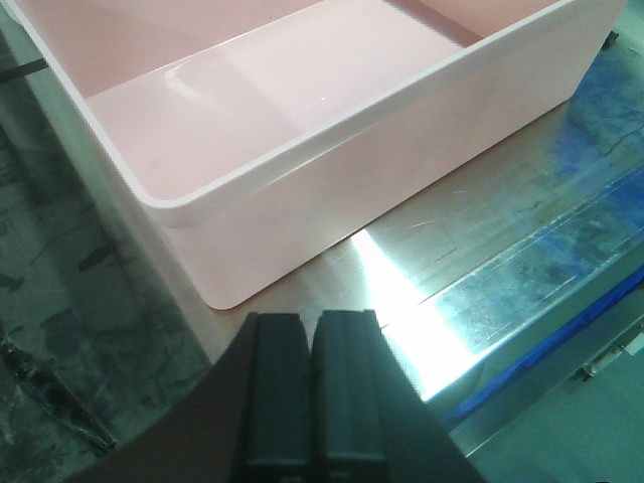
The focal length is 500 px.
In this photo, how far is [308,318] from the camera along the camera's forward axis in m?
0.253

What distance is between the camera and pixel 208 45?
40.0 centimetres

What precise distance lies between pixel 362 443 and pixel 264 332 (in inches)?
1.42

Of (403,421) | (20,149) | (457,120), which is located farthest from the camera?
(20,149)

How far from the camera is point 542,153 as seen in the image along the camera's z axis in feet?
1.037

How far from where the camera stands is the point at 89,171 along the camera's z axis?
0.330 metres

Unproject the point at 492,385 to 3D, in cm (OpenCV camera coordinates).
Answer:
(9.8, 9.0, 27.0)

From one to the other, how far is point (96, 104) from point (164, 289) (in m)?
0.172

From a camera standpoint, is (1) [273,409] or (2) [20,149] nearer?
(1) [273,409]

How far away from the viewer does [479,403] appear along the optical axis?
0.881 ft

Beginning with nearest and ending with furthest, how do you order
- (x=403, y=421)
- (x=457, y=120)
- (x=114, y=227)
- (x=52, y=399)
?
(x=403, y=421)
(x=52, y=399)
(x=457, y=120)
(x=114, y=227)

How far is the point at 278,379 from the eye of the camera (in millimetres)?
90

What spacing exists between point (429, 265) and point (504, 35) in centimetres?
11.8

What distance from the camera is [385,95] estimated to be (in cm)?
20.7

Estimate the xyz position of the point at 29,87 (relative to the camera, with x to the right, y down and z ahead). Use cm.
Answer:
(-21.8, -10.2, 39.2)

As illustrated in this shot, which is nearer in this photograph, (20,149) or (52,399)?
(52,399)

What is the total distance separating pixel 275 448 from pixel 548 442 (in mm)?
1089

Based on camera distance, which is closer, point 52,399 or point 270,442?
point 270,442

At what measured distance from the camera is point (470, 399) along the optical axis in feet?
0.862

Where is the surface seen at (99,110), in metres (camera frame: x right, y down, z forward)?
(-0.151, -0.078, 0.360)

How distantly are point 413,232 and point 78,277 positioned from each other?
0.187 metres

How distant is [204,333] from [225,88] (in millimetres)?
193

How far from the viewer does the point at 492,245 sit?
27.5cm
